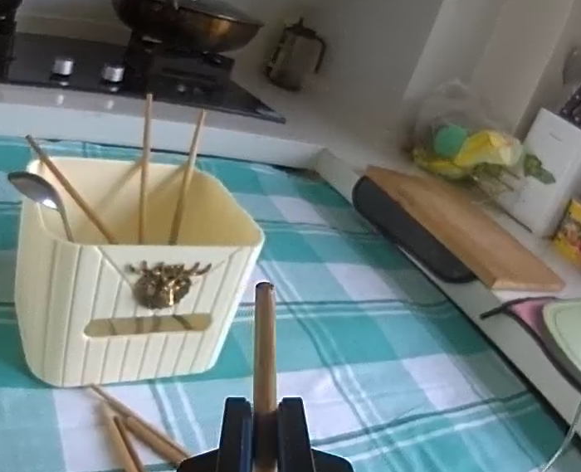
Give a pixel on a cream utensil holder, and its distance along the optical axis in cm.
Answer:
[135, 278], 31.4 cm

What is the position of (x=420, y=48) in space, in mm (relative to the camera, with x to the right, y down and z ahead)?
(283, -408, 1037)

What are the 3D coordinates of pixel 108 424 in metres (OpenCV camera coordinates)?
(-0.126, 0.129, 0.322)

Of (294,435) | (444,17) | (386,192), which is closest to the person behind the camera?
(294,435)

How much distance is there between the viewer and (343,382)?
464 millimetres

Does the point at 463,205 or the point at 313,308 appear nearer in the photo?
the point at 313,308

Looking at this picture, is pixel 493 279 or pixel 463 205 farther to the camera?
pixel 463 205

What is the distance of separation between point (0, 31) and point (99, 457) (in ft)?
2.652

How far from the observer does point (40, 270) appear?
29.5 cm

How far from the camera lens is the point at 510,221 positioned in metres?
1.013

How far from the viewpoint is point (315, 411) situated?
41.8 centimetres

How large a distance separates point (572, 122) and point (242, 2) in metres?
0.879

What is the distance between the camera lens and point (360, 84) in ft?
3.885

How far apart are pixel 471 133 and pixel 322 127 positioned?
31.2 centimetres

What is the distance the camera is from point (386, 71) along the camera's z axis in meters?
1.121

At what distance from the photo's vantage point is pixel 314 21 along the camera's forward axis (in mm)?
1331

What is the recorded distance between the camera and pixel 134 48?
99.3 cm

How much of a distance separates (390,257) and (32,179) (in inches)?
21.68

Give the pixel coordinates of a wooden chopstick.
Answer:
(264,365)
